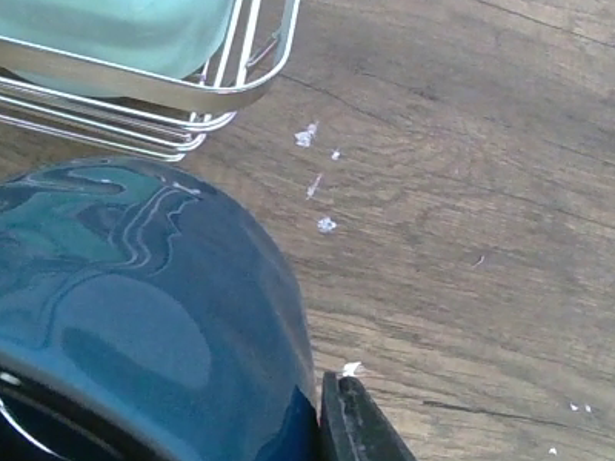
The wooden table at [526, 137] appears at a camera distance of 34 cm.
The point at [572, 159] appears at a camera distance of 34 cm.
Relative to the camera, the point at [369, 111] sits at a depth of 31 cm.
